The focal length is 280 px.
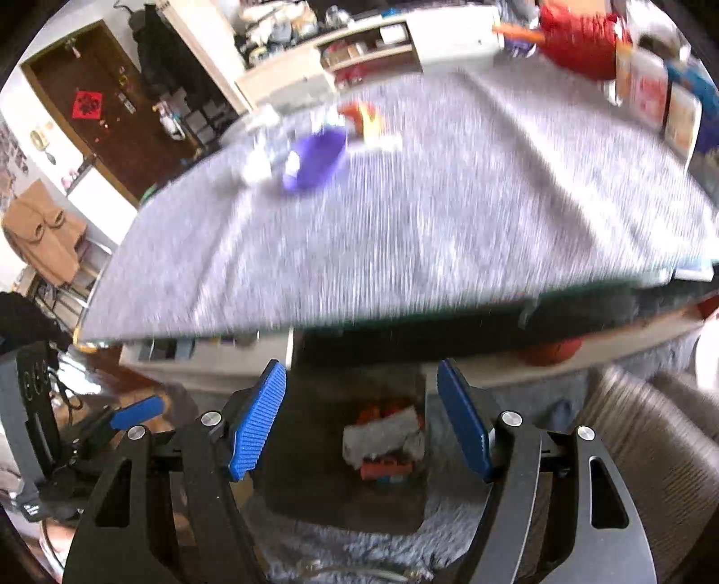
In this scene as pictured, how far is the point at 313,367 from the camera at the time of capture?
346 millimetres

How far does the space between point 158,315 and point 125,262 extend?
0.291m

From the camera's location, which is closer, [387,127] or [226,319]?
[226,319]

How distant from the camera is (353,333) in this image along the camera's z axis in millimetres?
352

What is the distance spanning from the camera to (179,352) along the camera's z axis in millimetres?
420

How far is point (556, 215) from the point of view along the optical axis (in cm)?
14.0

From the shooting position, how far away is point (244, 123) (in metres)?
1.128

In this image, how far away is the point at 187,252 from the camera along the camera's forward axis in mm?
279

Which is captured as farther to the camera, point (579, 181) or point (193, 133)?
point (193, 133)

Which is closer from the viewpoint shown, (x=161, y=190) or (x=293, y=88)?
(x=161, y=190)

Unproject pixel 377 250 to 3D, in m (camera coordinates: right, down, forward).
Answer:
(0.012, -0.029, 0.175)

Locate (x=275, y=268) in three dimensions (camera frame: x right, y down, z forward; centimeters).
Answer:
(-6.3, -2.1, 20.3)

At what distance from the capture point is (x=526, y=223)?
0.147m

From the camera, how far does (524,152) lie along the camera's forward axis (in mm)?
175

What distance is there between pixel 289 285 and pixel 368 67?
1.675 meters

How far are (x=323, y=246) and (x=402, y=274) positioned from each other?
0.066 meters

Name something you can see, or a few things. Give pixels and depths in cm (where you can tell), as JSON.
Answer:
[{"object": "red bag", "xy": [579, 38]}, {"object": "paper", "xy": [382, 433], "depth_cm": 42.5}]

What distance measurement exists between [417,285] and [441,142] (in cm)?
15.3
